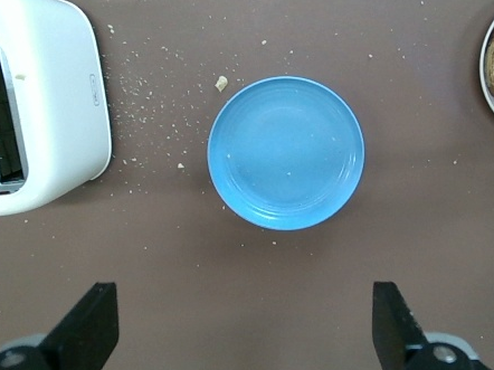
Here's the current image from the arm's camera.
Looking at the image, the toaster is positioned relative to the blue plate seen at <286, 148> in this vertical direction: up.
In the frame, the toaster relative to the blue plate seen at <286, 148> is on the left.
